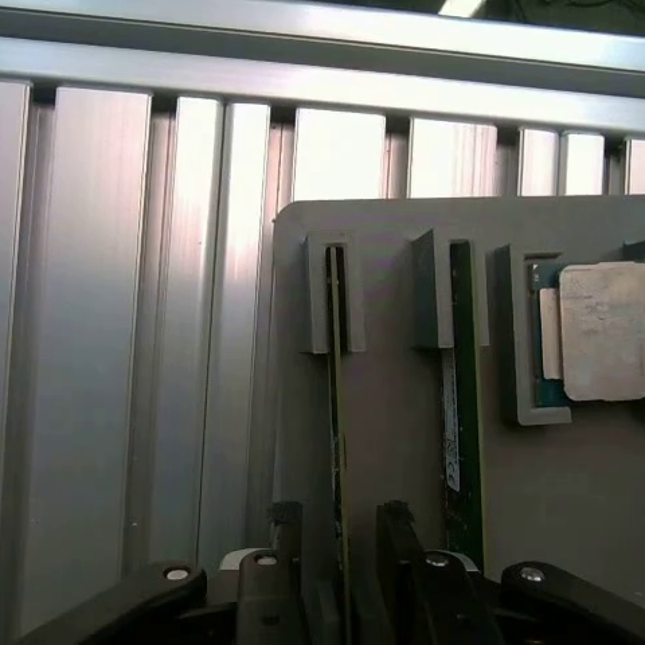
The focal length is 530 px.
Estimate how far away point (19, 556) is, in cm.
17.1
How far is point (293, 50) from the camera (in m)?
0.18
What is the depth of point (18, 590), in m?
0.17
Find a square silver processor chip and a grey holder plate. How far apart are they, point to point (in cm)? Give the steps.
Square silver processor chip: at (620, 331), depth ≈ 16.6 cm
Grey holder plate: at (390, 405), depth ≈ 17.3 cm
Gap across the image ≈ 7.6 cm
Depth gap = 17.3 − 16.6 = 0.7 cm
Total distance = √(gap across the image² + depth gap²) = √(7.6² + 0.7²) = 7.6 cm
